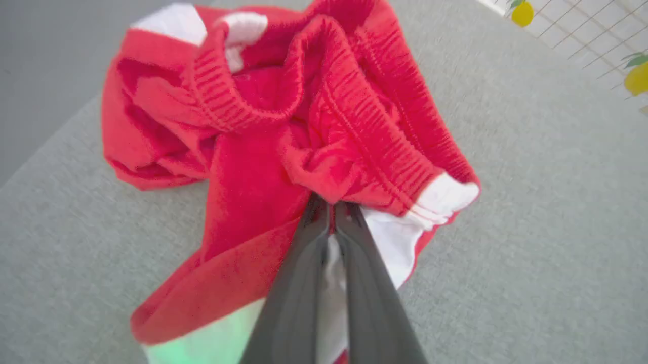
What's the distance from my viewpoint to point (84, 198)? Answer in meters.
0.140m.

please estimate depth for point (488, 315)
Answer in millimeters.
136mm.

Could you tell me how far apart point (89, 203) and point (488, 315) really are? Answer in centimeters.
23.9cm.

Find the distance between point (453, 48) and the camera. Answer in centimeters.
21.0cm.

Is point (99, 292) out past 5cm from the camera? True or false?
True.

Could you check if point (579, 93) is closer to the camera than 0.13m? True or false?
False.

